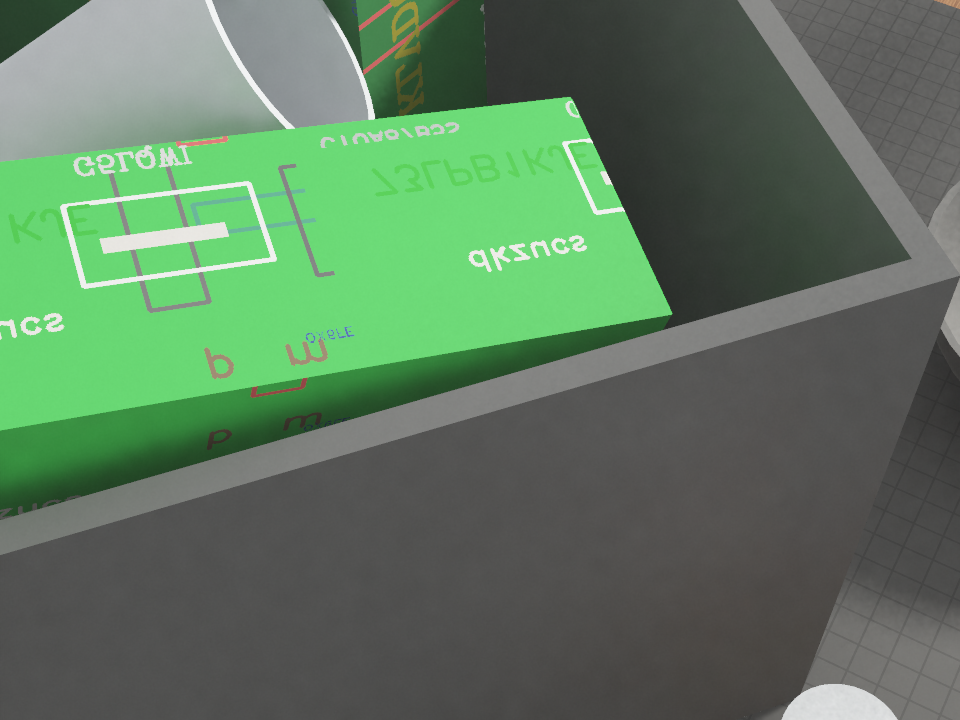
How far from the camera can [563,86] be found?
579mm

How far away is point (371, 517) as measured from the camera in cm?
35.8

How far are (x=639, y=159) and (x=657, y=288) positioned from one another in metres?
0.16

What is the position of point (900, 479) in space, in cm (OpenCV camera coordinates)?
(15.3, 4.4, 59.3)

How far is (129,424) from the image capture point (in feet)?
1.08

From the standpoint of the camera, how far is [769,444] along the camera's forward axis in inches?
15.57

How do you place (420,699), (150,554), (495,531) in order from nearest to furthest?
(150,554)
(495,531)
(420,699)

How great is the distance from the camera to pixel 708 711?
0.52m

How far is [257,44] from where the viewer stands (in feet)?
1.42

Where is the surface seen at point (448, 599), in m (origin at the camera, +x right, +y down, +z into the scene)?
(-0.008, 0.059, 0.400)

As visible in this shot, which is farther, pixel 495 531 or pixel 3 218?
pixel 495 531

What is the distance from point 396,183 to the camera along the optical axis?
14.55 inches

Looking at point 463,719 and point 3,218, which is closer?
point 3,218

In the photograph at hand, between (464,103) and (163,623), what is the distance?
201 millimetres

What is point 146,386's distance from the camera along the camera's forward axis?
32.6 cm

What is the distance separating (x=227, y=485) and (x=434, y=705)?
14.0 cm

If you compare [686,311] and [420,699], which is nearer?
[420,699]

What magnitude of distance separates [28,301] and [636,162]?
0.814 feet

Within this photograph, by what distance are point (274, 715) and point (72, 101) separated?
161 millimetres

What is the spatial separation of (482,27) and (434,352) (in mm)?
168

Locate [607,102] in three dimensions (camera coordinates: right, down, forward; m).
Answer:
(0.042, -0.085, 0.538)

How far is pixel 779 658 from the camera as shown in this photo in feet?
1.66

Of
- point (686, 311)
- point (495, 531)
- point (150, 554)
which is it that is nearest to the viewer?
point (150, 554)
